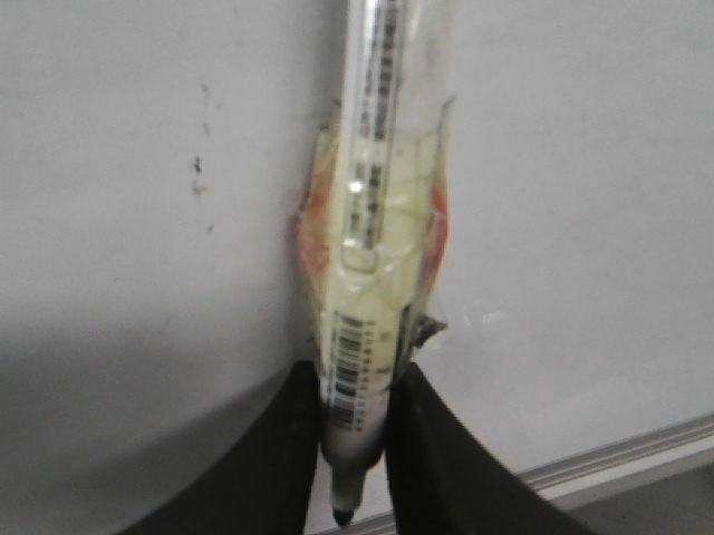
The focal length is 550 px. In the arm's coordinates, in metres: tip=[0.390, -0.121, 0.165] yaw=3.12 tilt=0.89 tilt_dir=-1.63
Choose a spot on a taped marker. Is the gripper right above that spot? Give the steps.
Taped marker: pixel (363, 290)
Where the gripper would land: (355, 401)
Offset right in the picture ≈ -0.002 m
Offset up in the picture ≈ 0.007 m
Picture right, in the arm's axes = (cos(yaw), sin(yaw)) = (cos(3.12), sin(3.12)) = (-1.000, 0.022)
Picture up, in the arm's axes = (-sin(yaw), cos(yaw)) = (-0.022, -1.000)
Move = offset right × picture right + offset up × picture up = -0.002 × (-1.000, 0.022) + 0.007 × (-0.022, -1.000) = (0.002, -0.007) m
Goal = tip + move = (0.390, -0.121) + (0.002, -0.007) = (0.392, -0.128) m
Length of the move = √(0.002² + (-0.007)²) = 0.007 m
Lined up (within 0.02 m)? 0.007 < 0.02, so yes
